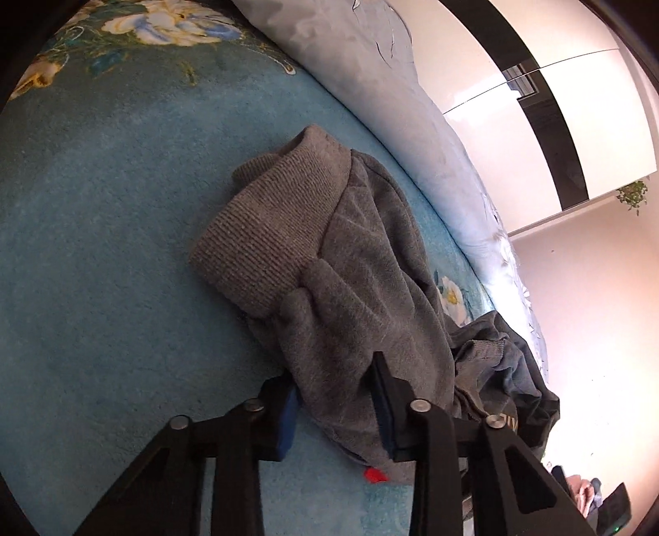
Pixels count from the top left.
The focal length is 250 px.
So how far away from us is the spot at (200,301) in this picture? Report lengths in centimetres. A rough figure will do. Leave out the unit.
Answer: 10
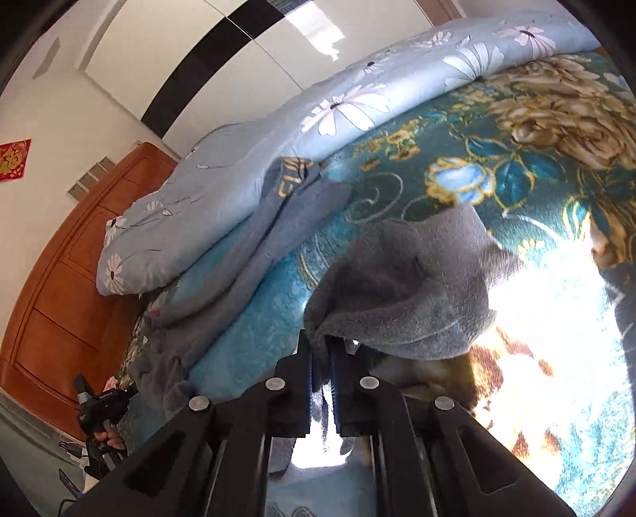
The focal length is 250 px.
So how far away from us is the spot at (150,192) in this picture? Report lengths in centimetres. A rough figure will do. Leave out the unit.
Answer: 116
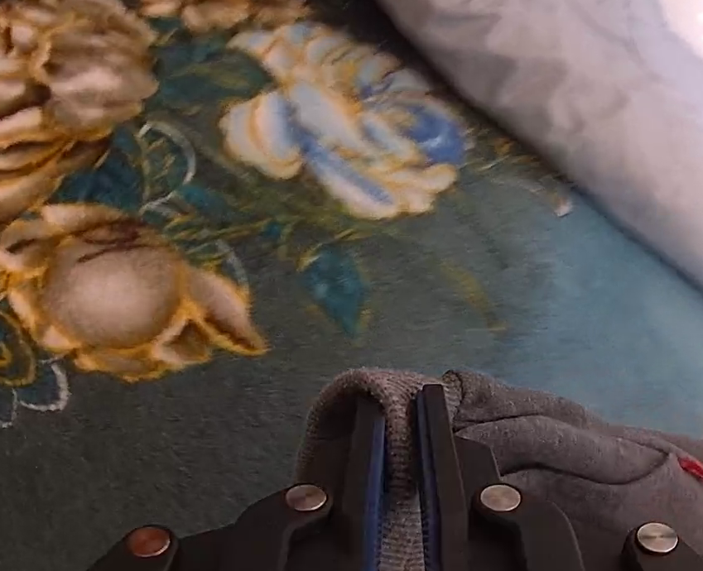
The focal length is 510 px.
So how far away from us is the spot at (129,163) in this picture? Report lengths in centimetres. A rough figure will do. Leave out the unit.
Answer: 25
